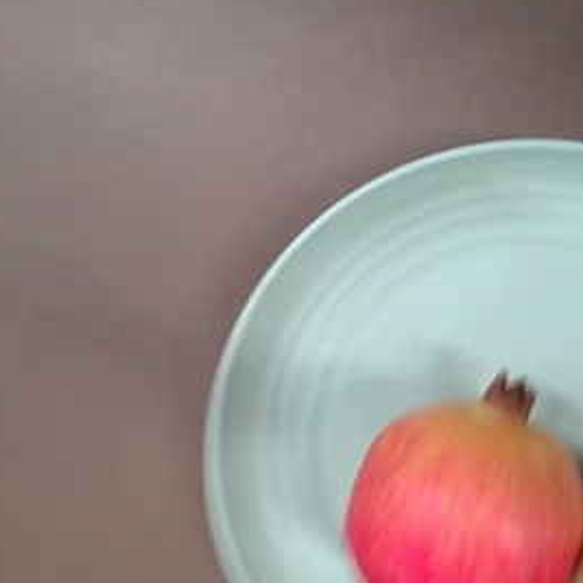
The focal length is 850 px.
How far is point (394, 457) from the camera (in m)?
0.269
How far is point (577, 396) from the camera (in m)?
0.305
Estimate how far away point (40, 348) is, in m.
0.339
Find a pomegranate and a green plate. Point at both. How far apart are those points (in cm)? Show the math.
Pomegranate: pixel (468, 518), depth ≈ 25.5 cm
Green plate: pixel (328, 317), depth ≈ 30.9 cm
Gap in the image plane ≈ 7.7 cm
Depth gap = 30.9 - 25.5 = 5.4 cm
Straight-line distance = sqrt(gap in the image plane^2 + depth gap^2) = sqrt(7.7^2 + 5.4^2) = 9.4 cm
